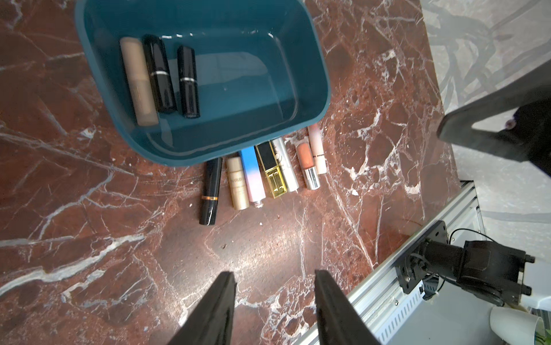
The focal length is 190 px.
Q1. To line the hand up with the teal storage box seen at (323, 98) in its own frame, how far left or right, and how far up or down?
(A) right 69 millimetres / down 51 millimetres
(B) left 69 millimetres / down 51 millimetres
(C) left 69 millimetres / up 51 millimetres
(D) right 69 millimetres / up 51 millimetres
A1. (D)

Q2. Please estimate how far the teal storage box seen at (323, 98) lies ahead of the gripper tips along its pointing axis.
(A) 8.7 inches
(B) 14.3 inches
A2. (A)

